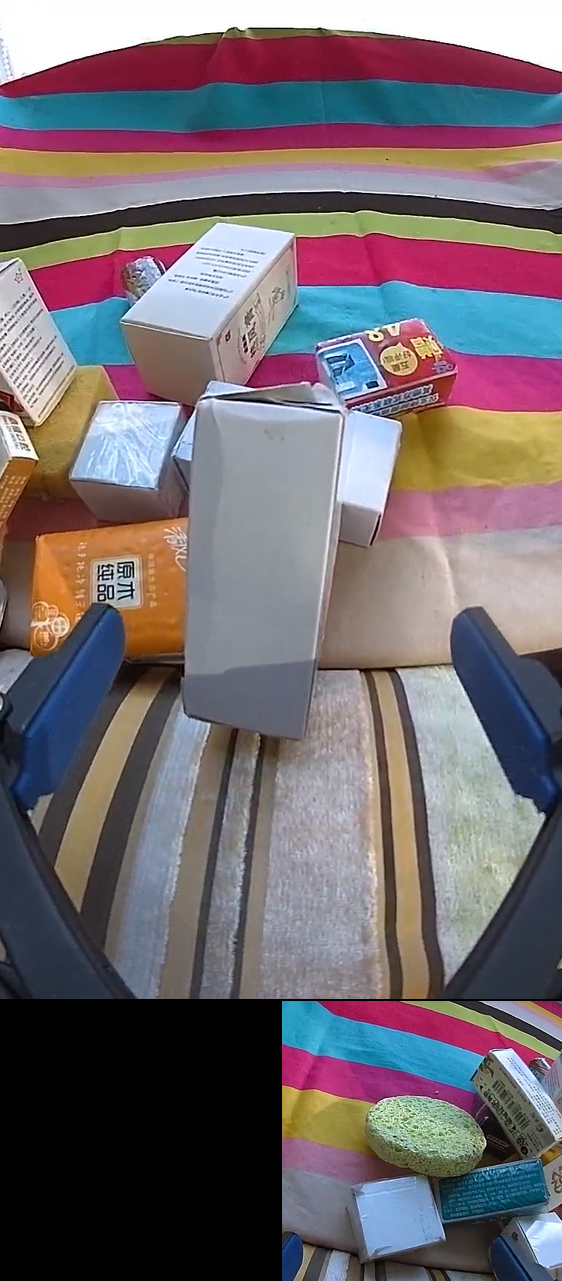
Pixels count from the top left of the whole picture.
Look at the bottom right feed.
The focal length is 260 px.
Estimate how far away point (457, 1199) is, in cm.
15.0
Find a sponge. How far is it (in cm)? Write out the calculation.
Pixel: (426, 1135)
Opposite edges: (365, 1121), (484, 1150)
Span in the image = √((484 − 365)² + (1150 − 1121)²) = 122 px
True span ≈ 7.7 cm
Depth = focal length × true span / span in the image = 260 × 7.7 / 122 = 16.4 cm
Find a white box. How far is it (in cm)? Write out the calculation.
Pixel: (396, 1217)
Opposite edges: (385, 1180), (403, 1251)
Span in the image = √((403 − 385)² + (1251 − 1180)²) = 73 px
True span ≈ 4.0 cm
Depth = focal length × true span / span in the image = 260 × 4.0 / 73 = 14.2 cm
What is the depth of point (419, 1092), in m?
0.215
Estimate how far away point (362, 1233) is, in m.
0.130
